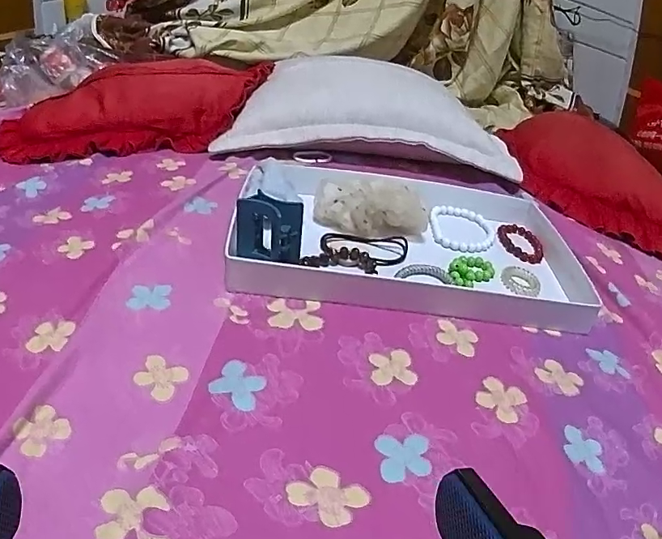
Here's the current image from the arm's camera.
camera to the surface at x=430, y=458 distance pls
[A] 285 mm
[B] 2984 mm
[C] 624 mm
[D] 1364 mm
[A]
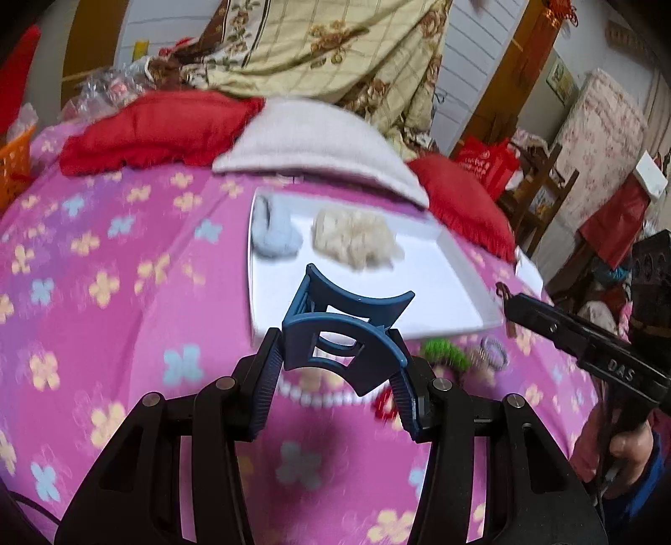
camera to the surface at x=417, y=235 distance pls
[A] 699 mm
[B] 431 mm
[B]
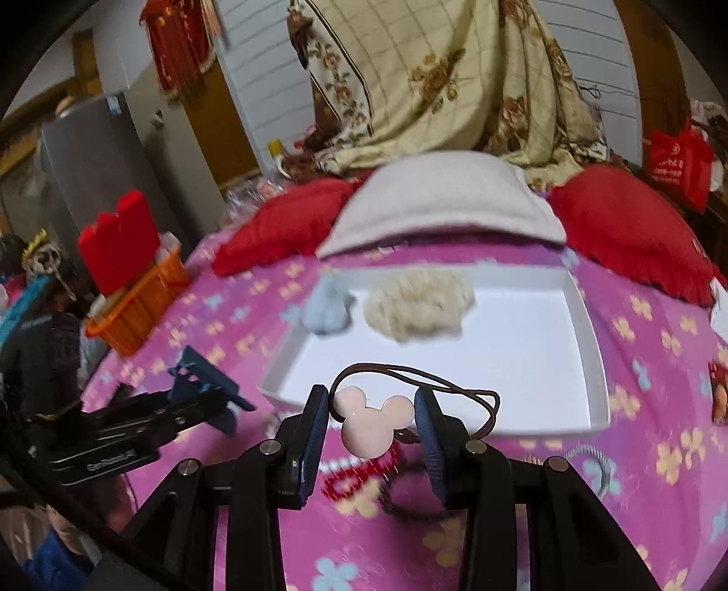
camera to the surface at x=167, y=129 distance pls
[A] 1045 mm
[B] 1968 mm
[A]
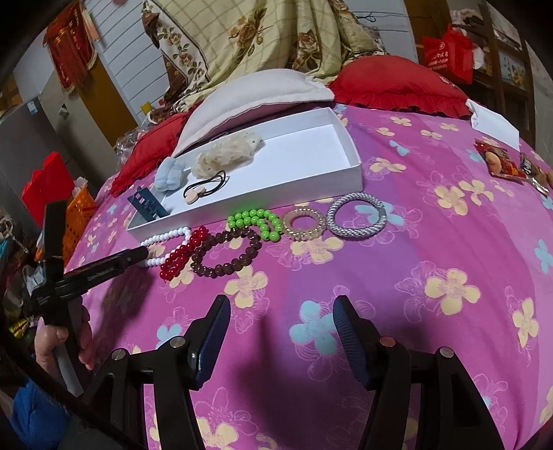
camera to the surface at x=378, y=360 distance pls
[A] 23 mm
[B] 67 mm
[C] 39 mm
[B]
